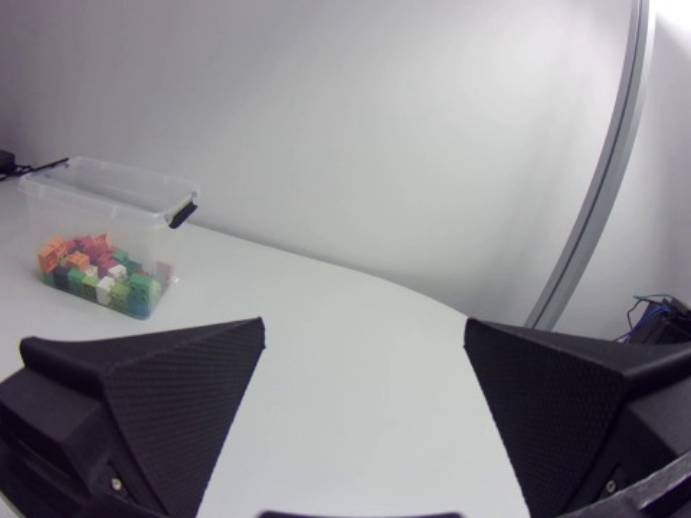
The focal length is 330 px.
Input: Camera-to-pixel (504, 245) range, in millimetres? No need to be exact.
Output: From the lens, pixel (504, 245) is about 829 mm away.
Input: Of pixel (372, 76) and pixel (344, 380), which sits deeper in the scene?
Output: Of the pair pixel (372, 76) and pixel (344, 380), the one farther out is pixel (372, 76).
Input: What's the range from the camera to pixel (202, 20), in millimetres? No need to be exact.
Output: Relative to the camera, pixel (202, 20) sits at a depth of 587 mm.
Input: Pixel (196, 71) is how far from the camera, in millimetres? No need to be exact.
Output: Pixel (196, 71) appears at a camera distance of 640 mm.
Input: Guess how far pixel (369, 138) is from the lens. I need it in millimetres. No need to be exact.
Output: As far as I can tell, pixel (369, 138) is 719 mm from the camera.
Input: How far away does pixel (510, 357) sit from the point where this was shot, in millimetres? No need to be exact.
Output: As far as I can tell, pixel (510, 357) is 77 mm from the camera.
